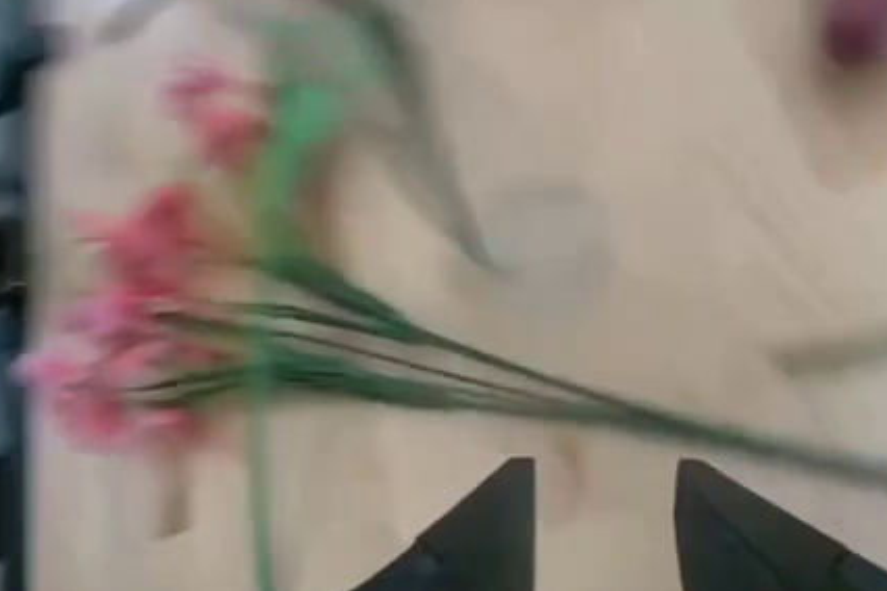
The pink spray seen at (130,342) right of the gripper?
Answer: no
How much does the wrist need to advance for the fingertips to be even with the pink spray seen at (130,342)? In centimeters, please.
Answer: 18.8 centimeters
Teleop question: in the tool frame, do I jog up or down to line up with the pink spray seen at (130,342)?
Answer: down
